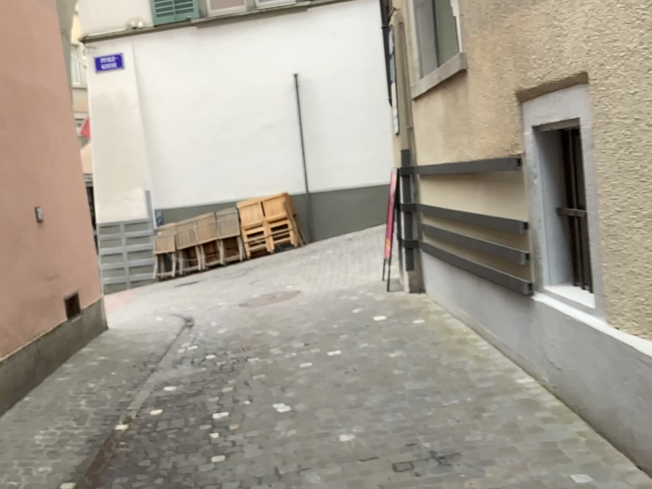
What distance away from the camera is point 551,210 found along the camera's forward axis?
14.5 feet

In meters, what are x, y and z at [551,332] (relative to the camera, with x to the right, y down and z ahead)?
(1.17, 0.46, 4.22)

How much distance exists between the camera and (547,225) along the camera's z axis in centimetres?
444

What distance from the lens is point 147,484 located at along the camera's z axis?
390 centimetres

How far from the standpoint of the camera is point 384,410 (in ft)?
14.9

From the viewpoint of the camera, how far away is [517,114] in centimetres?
459

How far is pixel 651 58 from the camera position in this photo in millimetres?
2985

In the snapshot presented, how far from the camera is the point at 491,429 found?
402 cm

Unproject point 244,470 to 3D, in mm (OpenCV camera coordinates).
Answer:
(-412, 1135, 3945)

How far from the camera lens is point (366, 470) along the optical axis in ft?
12.3

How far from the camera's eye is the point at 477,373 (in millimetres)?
5009
